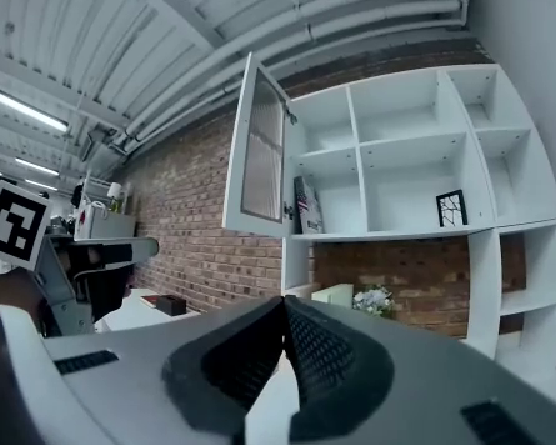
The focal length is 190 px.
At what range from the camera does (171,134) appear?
1.986 meters

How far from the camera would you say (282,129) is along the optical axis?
2.304 ft

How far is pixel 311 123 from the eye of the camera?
2.942 ft

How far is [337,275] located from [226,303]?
2.325ft

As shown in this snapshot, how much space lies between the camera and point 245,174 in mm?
500

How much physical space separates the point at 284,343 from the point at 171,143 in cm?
241.1

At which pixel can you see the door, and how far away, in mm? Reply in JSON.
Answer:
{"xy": [261, 150], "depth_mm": 571}

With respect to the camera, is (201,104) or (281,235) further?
(201,104)

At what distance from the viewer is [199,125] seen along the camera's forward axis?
1700mm

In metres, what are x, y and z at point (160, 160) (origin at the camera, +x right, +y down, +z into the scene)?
(-1.403, -0.702, 1.969)

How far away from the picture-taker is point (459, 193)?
1.733 feet

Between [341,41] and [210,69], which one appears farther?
[210,69]

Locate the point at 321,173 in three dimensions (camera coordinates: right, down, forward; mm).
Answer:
(200, -225, 826)

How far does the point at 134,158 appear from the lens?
2548mm

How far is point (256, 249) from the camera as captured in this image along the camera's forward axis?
109.8 cm

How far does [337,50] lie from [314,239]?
137.7 centimetres

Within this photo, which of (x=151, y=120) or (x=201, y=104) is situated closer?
(x=201, y=104)

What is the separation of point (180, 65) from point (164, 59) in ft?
0.595
